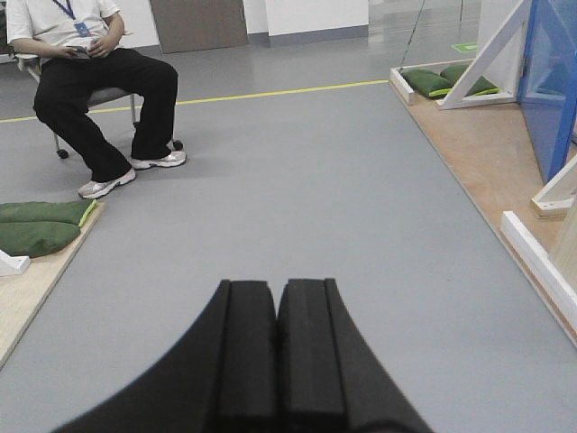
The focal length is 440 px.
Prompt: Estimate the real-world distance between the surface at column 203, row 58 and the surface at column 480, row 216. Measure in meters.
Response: About 3.32 meters

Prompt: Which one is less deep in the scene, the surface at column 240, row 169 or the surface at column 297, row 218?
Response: The surface at column 297, row 218

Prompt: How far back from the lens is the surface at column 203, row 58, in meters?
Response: About 4.25 meters

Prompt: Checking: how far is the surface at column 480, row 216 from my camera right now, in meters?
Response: About 1.60 meters

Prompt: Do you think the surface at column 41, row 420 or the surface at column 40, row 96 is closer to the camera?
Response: The surface at column 41, row 420

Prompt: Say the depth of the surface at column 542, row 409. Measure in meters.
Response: About 0.97 meters

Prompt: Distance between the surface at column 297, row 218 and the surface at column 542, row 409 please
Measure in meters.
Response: About 0.98 meters

